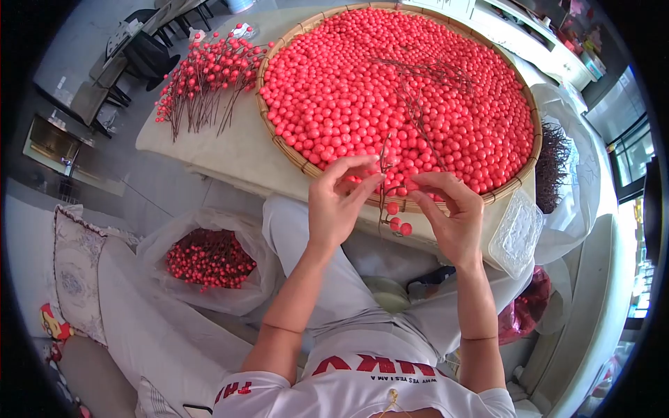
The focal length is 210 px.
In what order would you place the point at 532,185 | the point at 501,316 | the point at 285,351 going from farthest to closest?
the point at 501,316
the point at 532,185
the point at 285,351

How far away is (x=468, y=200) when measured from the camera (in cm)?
18.6

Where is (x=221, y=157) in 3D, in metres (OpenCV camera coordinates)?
(-0.255, -0.123, 0.434)

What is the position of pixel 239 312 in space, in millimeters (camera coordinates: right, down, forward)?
(-316, 340, 615)

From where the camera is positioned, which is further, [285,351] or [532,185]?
[532,185]

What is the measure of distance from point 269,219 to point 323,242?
260 millimetres

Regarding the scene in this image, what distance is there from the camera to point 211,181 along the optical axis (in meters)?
1.02

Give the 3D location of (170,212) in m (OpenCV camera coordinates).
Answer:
(-1.034, 0.008, 1.072)

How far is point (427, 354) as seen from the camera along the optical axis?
35.0cm

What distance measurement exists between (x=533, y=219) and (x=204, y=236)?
3.476 ft

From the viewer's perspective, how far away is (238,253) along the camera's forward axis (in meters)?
0.79

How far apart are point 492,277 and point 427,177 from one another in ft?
1.41

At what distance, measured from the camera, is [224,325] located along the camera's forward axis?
0.64m

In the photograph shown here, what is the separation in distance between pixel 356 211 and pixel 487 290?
0.722 ft

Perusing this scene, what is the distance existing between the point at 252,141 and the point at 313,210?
29.3 centimetres

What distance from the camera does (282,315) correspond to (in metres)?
0.30

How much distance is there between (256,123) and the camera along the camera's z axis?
1.466 feet

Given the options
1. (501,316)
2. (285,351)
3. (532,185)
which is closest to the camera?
(285,351)

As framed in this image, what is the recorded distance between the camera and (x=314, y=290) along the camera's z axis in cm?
28.5

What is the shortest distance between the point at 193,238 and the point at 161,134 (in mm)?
447

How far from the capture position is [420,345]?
366mm

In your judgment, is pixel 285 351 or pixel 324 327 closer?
pixel 285 351
